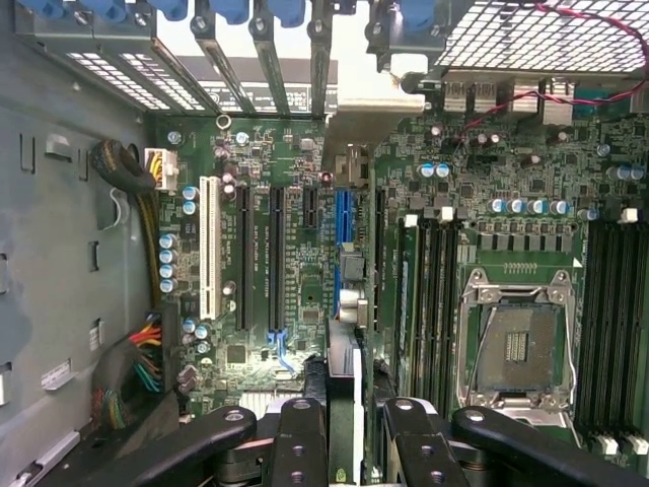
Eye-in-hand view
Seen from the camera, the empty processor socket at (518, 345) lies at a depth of 25.9cm.
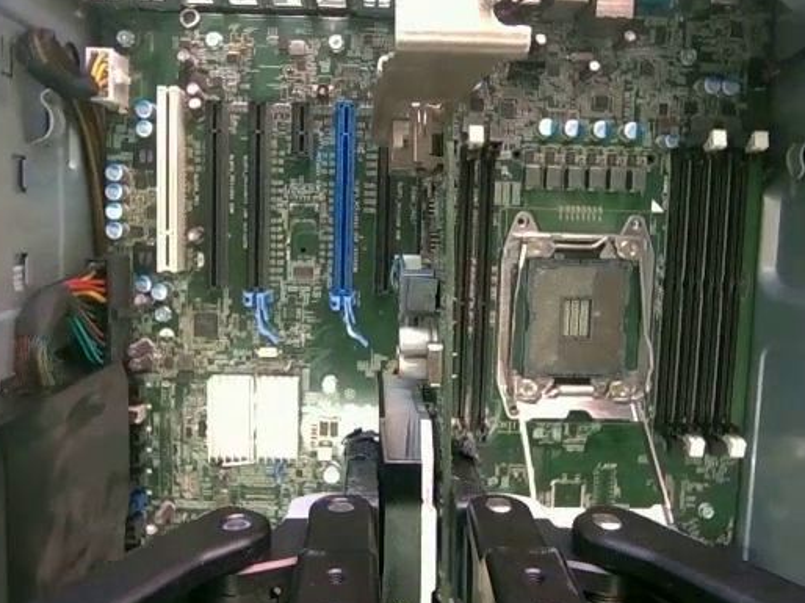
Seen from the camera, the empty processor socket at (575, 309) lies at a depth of 30.5cm.
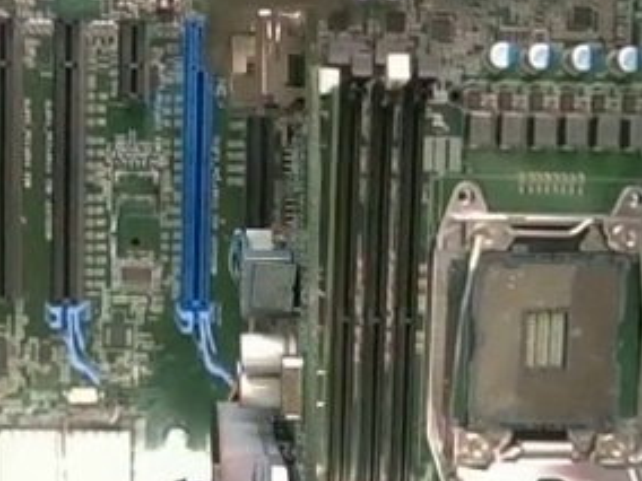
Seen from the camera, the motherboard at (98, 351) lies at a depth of 29.1cm.
